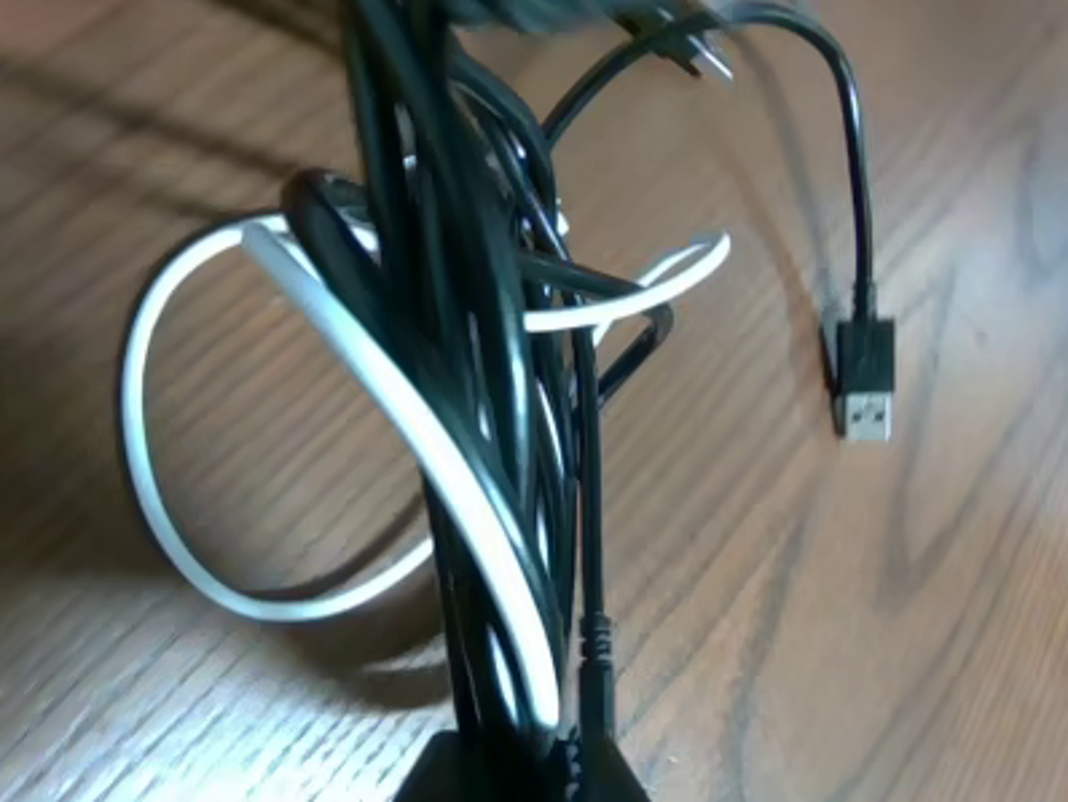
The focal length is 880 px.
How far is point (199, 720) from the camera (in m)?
0.144
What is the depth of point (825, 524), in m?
0.240
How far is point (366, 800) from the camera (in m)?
0.160
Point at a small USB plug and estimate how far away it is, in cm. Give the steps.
Position in the image: (860, 333)
Endpoints: (865, 317), (865, 438)
Size in pixels = 438 − 317 = 121 px
Actual size ≈ 3.4 cm
Depth = focal length × actual size / size in pixels = 880 × 3.4 / 121 = 24.7 cm
